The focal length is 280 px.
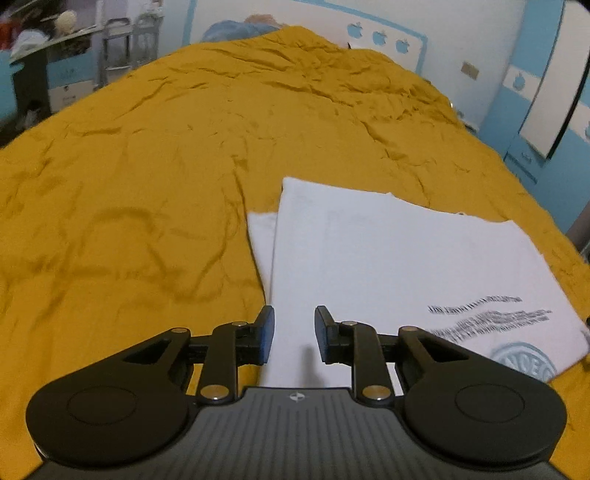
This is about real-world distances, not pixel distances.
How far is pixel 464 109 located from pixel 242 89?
2015mm

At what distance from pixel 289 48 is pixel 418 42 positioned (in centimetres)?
105.9

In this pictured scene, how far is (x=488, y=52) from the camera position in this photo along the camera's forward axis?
1.381 meters

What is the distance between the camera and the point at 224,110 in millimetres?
557

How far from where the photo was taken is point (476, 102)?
1.729 metres

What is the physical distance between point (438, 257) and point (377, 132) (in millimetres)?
430

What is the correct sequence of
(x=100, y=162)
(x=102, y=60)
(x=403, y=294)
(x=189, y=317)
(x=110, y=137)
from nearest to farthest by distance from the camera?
1. (x=189, y=317)
2. (x=403, y=294)
3. (x=100, y=162)
4. (x=110, y=137)
5. (x=102, y=60)

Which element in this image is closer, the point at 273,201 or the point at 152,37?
the point at 273,201

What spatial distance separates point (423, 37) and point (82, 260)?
2200 millimetres

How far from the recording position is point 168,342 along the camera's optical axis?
3.35 inches

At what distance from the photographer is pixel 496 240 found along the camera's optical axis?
402 mm

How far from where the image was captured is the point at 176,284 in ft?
0.755

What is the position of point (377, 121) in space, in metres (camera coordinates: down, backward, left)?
(-0.360, -0.714, -0.239)

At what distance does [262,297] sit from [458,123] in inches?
60.78

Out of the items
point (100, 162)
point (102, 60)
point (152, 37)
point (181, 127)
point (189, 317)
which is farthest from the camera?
point (152, 37)

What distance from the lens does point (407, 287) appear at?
28.0 cm

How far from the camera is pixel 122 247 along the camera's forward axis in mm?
238

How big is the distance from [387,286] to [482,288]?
16.3 centimetres

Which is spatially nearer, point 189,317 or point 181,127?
point 189,317

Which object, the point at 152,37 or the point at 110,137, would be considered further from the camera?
the point at 152,37

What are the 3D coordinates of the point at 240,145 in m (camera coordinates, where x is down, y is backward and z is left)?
(-0.170, -0.436, 0.092)

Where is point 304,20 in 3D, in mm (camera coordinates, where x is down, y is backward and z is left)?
(-1452, -1331, -57)

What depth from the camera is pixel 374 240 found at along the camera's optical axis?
12.61 inches
